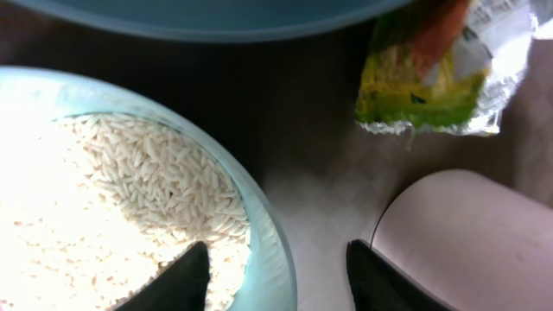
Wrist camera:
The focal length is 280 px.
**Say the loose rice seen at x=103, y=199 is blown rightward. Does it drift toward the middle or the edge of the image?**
The middle

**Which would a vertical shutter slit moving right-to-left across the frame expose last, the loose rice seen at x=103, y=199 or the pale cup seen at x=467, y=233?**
The loose rice

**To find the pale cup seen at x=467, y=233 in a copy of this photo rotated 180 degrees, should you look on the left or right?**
Left

